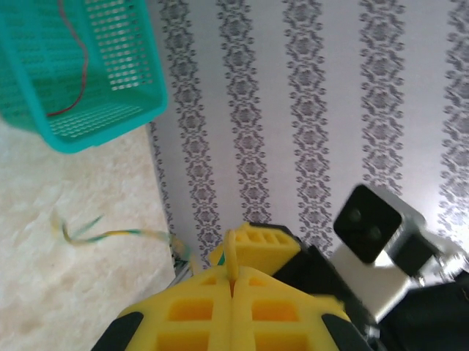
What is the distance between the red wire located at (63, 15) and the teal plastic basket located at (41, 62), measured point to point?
Straight line: 95 millimeters.
